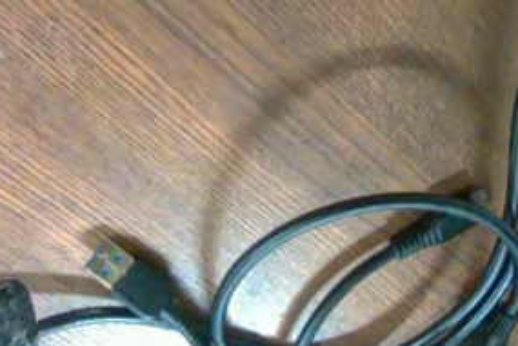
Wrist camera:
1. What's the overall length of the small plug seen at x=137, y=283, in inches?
1.3 in
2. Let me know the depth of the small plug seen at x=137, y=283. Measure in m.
0.208 m
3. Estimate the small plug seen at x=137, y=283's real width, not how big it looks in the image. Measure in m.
0.015 m
